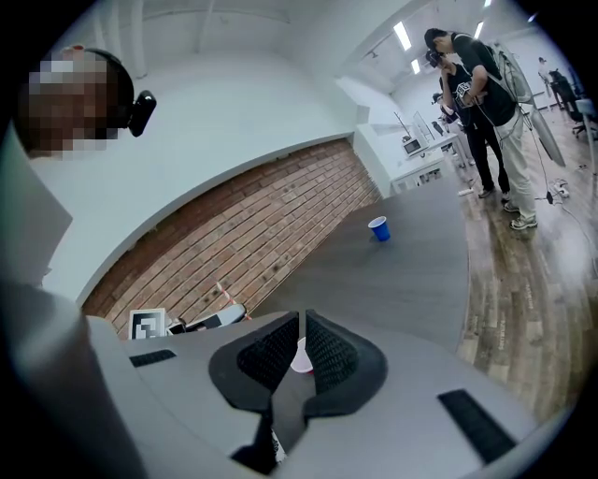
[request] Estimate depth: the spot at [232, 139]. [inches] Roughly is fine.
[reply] Approximately 28in.
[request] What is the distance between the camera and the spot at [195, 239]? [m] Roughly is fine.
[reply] It's roughly 0.67m from the lens.
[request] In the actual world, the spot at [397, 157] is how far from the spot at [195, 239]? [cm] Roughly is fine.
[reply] Just about 351cm.
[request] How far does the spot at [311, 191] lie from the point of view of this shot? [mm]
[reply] It's roughly 1102mm from the lens.
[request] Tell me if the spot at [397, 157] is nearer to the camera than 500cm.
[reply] yep
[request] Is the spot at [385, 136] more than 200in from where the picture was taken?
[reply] nope
